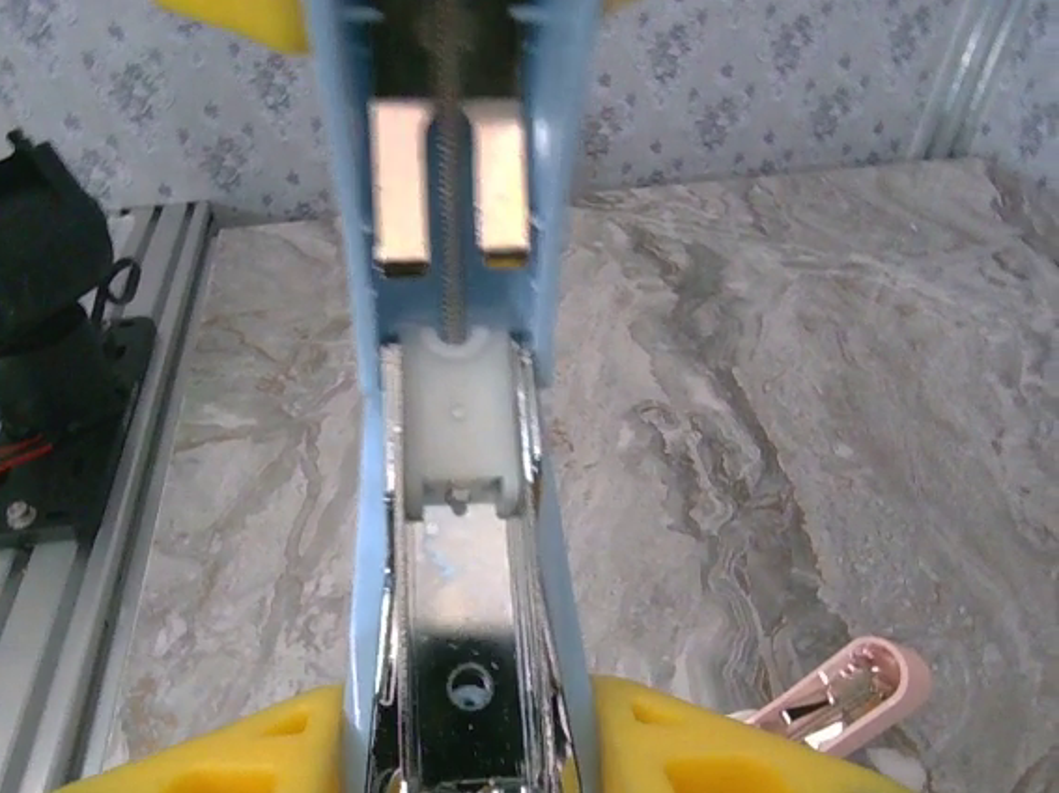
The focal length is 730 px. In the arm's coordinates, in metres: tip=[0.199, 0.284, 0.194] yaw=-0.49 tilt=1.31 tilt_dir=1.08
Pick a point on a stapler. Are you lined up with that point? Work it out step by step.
Stapler: pixel (458, 558)
Going straight down, the gripper lands at: (472, 722)
Offset right in the image ~ -0.002 m
Offset up in the image ~ 0.007 m
Image right, in the arm's axes = (cos(yaw), sin(yaw)) = (cos(-0.49), sin(-0.49)) = (0.882, -0.471)
Image up, in the arm's axes = (-sin(yaw), cos(yaw)) = (0.471, 0.882)
Move = offset right * image right + offset up * image up = -0.002 * (0.882, -0.471) + 0.007 * (0.471, 0.882) = (0.002, 0.007) m
Goal = tip + move = (0.199, 0.284) + (0.002, 0.007) = (0.201, 0.291) m
Distance to move = sqrt(0.002**2 + 0.007**2) = 0.007 m
Lined up (within 0.02 m)? 0.007 < 0.02, so yes
